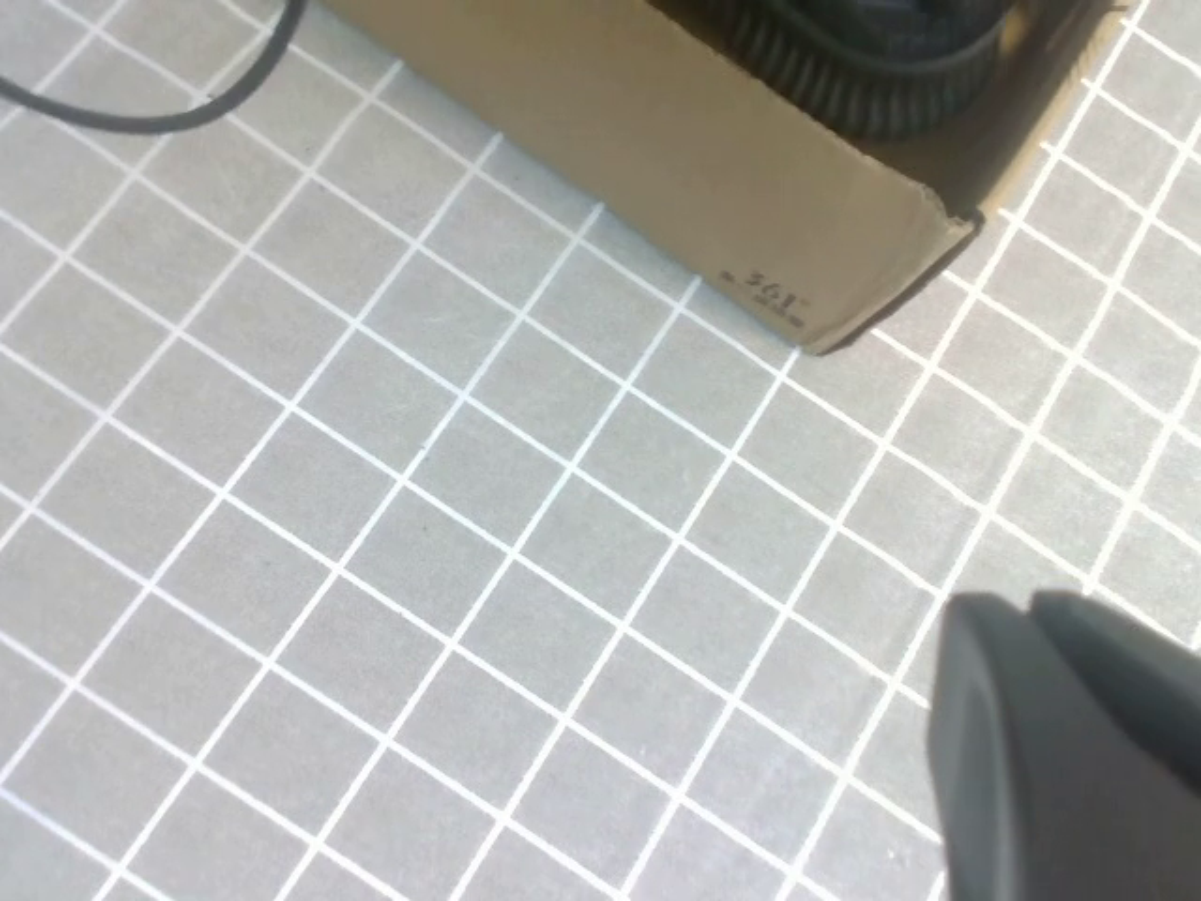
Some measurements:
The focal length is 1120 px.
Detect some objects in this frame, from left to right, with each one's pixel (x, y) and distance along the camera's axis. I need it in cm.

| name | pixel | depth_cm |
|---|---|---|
| brown cardboard box | [815, 233] | 36.3 |
| black round ridged object | [860, 77] | 45.5 |

